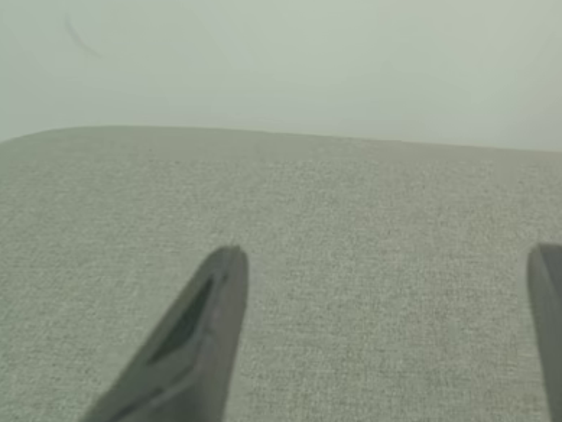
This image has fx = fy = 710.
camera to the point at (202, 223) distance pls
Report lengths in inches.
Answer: The camera is 15 inches from the point at (202, 223).
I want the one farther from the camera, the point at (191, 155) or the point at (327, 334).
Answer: I'd go with the point at (191, 155).
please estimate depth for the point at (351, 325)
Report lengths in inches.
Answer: It's roughly 12 inches from the lens.
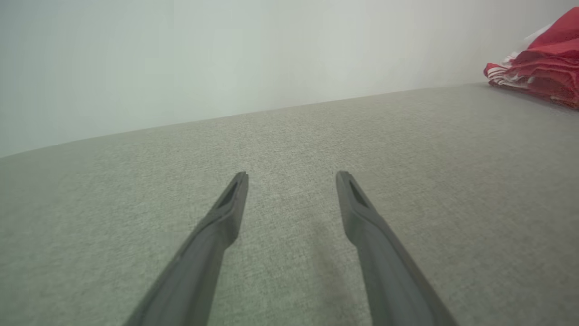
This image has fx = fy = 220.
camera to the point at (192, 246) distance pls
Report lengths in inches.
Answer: The camera is 3 inches from the point at (192, 246).
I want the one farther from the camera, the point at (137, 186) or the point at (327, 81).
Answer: I'd go with the point at (327, 81).
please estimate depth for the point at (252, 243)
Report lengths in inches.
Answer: It's roughly 5 inches from the lens.
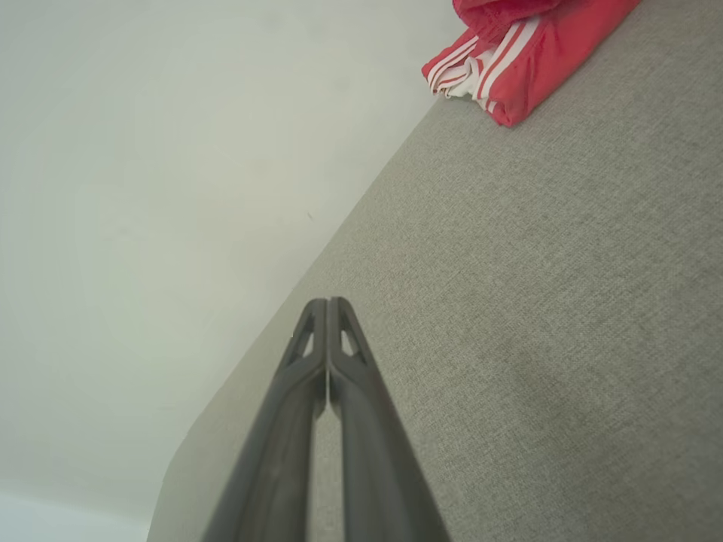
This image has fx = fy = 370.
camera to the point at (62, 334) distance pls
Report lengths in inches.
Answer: The camera is 26 inches from the point at (62, 334).
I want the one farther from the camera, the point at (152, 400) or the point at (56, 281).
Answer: I'd go with the point at (152, 400).
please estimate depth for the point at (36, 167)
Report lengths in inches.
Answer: It's roughly 21 inches from the lens.
